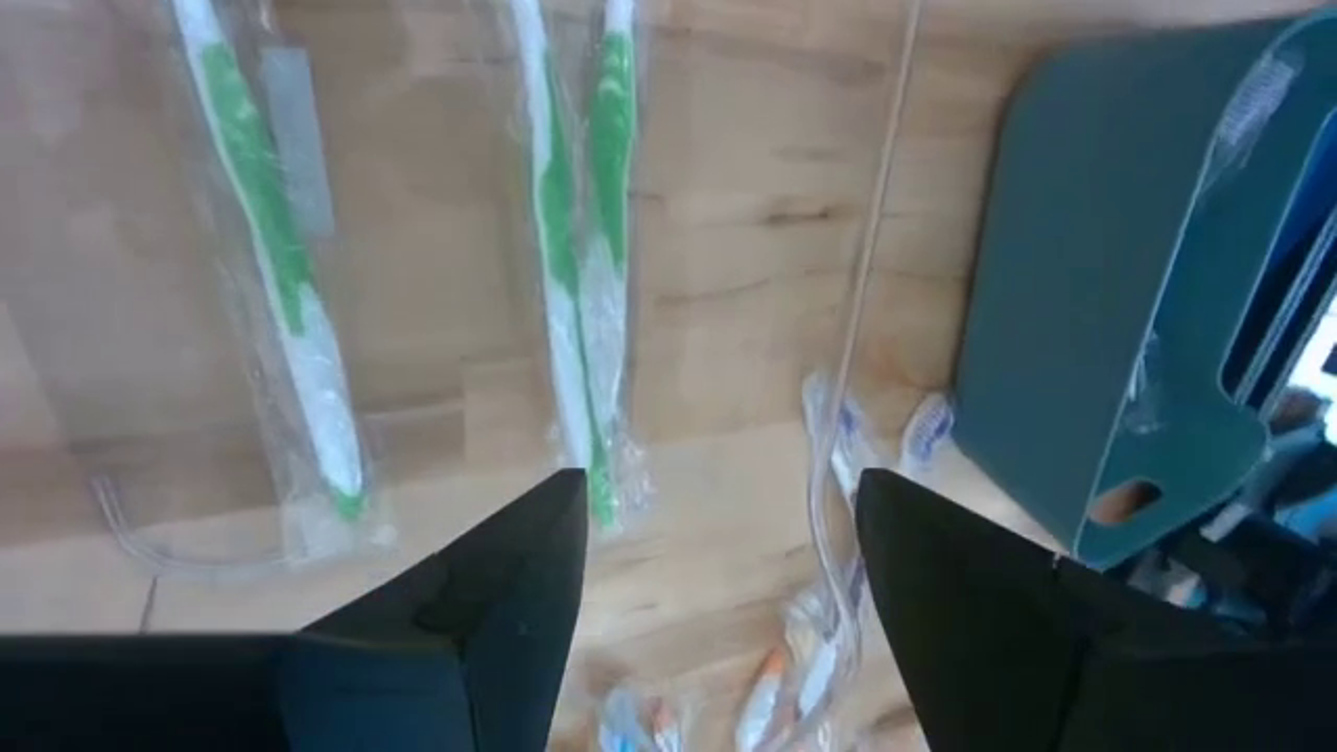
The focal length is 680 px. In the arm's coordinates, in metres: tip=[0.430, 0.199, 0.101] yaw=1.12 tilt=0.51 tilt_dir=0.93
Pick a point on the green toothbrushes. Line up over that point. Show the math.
Green toothbrushes: pixel (565, 230)
Going straight down, the gripper lands at: (529, 308)
Gap right in the image ≈ 0.012 m
Gap up in the image ≈ 0.021 m
Image right, in the arm's axes = (cos(yaw), sin(yaw)) = (cos(1.12), sin(1.12)) = (0.436, 0.900)
Image up, in the arm's axes = (-sin(yaw), cos(yaw)) = (-0.900, 0.436)
Move = gap right · image right + gap up · image up = 0.012 · (0.436, 0.900) + 0.021 · (-0.900, 0.436) = (-0.014, 0.020) m
Goal = tip + move = (0.430, 0.199) + (-0.014, 0.020) = (0.416, 0.219) m
Length of the move = √((-0.014)² + 0.020²) = 0.024 m
Lined up to begin with (within 0.02 m)? 0.024 ≥ 0.02, so no
